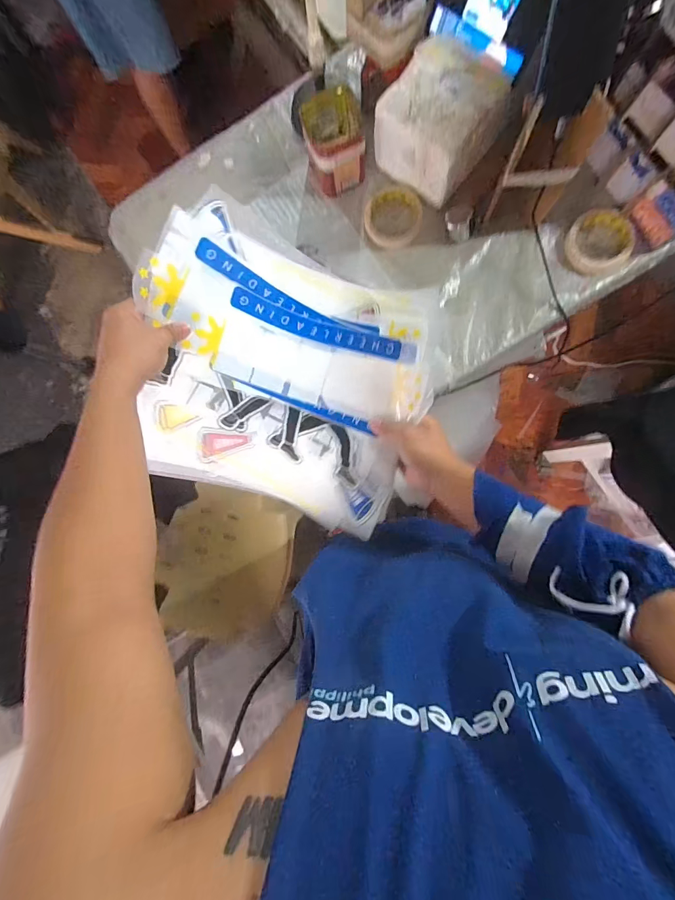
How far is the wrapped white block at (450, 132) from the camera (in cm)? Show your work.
Endpoints: (483, 55), (392, 179)
Physical size ~ 23.3 cm
Size in the image = sqrt((483 - 392)**2 + (179 - 55)**2) = 154 px
Focal length ~ 380 px
Distance = focal length * physical size / size in the image = 380 * 23.3 / 154 = 57.5 cm
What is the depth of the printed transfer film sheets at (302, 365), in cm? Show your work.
Endpoints: (131, 280), (432, 401)
Physical size ~ 42.3 cm
Size in the image = sqrt((432 - 131)**2 + (401 - 280)**2) = 324 px
Distance = focal length * physical size / size in the image = 380 * 42.3 / 324 = 49.6 cm
